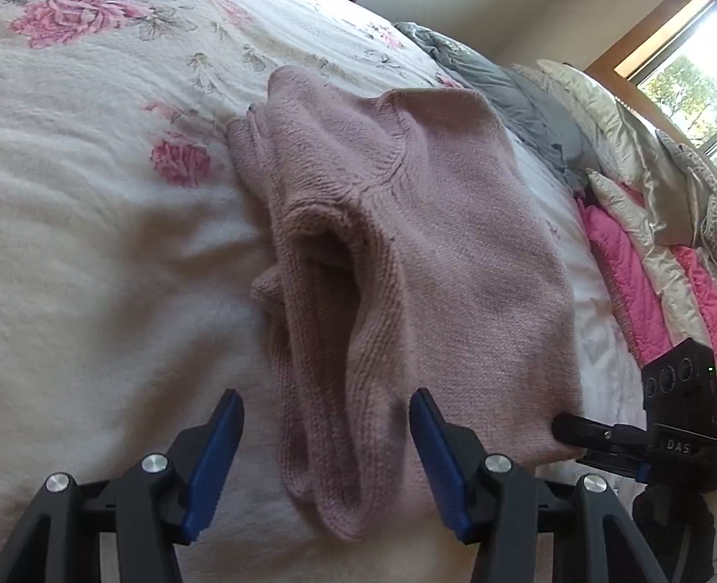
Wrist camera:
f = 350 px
Which of the floral bed quilt at x=40, y=290 or the pink knitted sweater at x=440, y=233 is the shorter distance from the camera? That would be the floral bed quilt.
The spot at x=165, y=306 — depth (inches)? Its depth is about 4.6 inches.
Report the depth value at the spot at x=558, y=349. Answer in inches. Estimated at 7.6 inches.
Not the pixel distance, the real one: how far is the pink knitted sweater at x=440, y=233 from the floral bed quilt at x=40, y=290 (inches)? 7.0 inches or so.
How far from the camera would you say the spot at x=121, y=410 is (inches)? About 3.6 inches from the camera.
